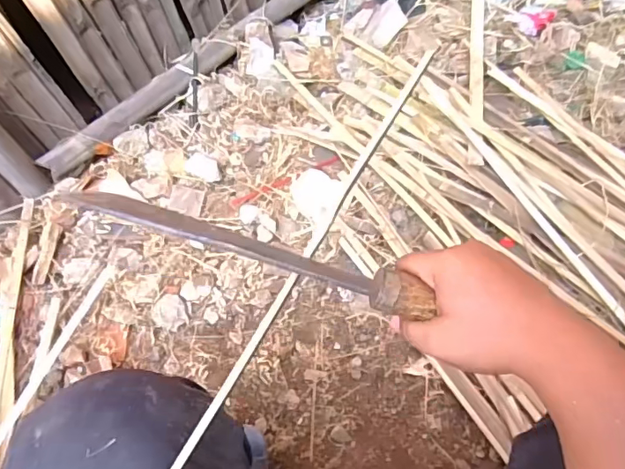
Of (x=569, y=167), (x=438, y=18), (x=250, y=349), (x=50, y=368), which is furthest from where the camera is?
(x=438, y=18)

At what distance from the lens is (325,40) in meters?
1.100

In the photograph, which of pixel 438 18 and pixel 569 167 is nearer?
pixel 569 167

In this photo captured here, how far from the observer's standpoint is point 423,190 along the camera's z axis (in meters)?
0.854

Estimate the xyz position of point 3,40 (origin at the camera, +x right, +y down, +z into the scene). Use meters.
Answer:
(-0.449, -0.281, 0.780)

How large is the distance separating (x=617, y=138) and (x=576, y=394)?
796mm

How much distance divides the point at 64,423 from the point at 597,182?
2.675 ft

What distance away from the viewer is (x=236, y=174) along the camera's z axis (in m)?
0.916

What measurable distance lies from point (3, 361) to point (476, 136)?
817 mm

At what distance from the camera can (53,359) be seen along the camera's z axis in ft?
2.464

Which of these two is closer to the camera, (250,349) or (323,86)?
(250,349)

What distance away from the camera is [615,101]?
927 millimetres

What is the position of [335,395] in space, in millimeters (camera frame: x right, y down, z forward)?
(36, 246, 769)

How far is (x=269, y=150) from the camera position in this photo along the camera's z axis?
94.9 centimetres

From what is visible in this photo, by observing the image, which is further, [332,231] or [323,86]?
[323,86]

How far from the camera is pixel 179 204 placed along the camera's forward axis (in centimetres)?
86.3

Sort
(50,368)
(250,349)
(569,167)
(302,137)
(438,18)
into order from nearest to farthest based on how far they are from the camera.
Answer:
1. (250,349)
2. (50,368)
3. (569,167)
4. (302,137)
5. (438,18)

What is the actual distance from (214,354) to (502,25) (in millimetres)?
856

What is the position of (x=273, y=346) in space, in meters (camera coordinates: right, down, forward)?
(-0.060, 0.178, 0.800)

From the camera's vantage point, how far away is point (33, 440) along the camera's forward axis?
0.356 meters

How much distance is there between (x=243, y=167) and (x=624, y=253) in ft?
2.148

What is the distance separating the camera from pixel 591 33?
1.005m

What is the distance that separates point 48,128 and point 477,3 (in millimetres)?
864
